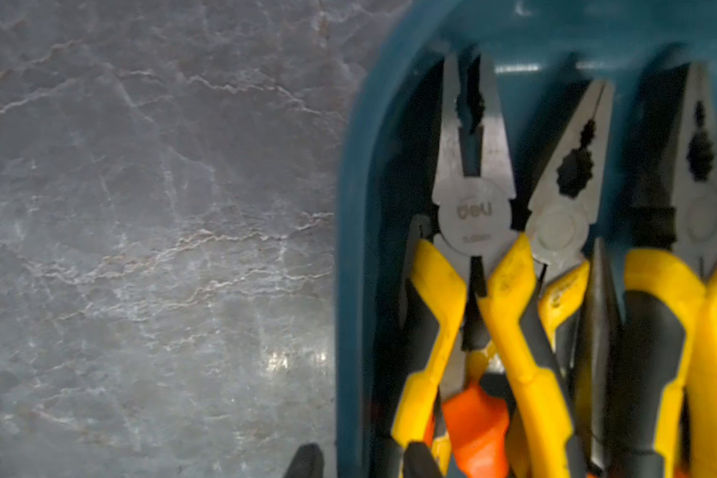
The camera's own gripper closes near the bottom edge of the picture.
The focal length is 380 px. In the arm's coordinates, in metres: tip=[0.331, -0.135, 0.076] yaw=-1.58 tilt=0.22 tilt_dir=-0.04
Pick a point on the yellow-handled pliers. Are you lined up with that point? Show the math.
Yellow-handled pliers: pixel (681, 277)
Spot straight below the gripper: (354, 464)
Offset right in the image ≈ 0.099 m
Offset up in the image ≈ 0.036 m
Image right, in the arm's axes = (cos(yaw), sin(yaw)) = (cos(-1.58), sin(-1.58)) = (-0.009, -1.000)
Image up, in the arm's axes = (-sin(yaw), cos(yaw)) = (1.000, -0.009)
Move = offset right × image right + offset up × image up = 0.099 × (-0.009, -1.000) + 0.036 × (1.000, -0.009) = (0.035, -0.099) m
Goal = tip + move = (0.331, -0.135) + (0.035, -0.099) = (0.366, -0.234) m
Distance to move = √(0.035² + (-0.099)²) = 0.105 m
Lined up (within 0.02 m)? 0.105 ≥ 0.02, so no
